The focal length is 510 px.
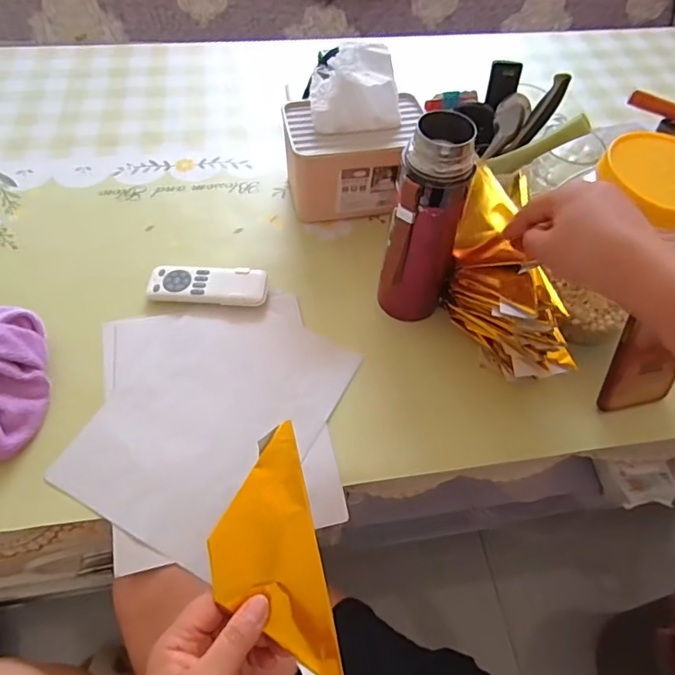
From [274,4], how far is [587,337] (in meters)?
1.08

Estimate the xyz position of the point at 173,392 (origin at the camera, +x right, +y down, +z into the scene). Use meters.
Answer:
(-0.154, 0.051, 0.483)

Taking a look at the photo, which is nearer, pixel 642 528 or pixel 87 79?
pixel 87 79

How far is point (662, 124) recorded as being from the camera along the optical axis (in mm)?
740

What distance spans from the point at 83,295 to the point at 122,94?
39.4 centimetres

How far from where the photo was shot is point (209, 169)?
67.2cm

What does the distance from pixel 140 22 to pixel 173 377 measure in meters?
1.06

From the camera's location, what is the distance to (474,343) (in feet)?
1.72

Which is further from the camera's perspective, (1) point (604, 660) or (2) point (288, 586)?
(1) point (604, 660)

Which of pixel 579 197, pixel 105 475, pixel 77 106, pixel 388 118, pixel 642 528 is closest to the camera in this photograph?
pixel 579 197

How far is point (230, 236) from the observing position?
2.004 ft

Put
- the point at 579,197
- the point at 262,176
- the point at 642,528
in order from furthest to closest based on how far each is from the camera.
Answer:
the point at 642,528 > the point at 262,176 > the point at 579,197

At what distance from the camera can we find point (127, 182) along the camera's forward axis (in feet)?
2.14

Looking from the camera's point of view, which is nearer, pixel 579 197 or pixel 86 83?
pixel 579 197

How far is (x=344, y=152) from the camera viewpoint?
1.798 ft

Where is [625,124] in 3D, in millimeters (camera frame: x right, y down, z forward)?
(446, -331, 766)

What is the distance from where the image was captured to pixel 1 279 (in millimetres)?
558

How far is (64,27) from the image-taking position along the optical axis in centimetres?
114.0

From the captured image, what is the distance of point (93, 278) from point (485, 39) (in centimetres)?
87.5

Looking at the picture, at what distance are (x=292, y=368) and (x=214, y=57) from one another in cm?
62.3

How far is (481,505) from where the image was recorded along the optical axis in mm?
792

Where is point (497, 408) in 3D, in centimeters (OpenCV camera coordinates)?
(16.2, 7.1, 51.2)

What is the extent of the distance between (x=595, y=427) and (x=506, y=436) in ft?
0.27
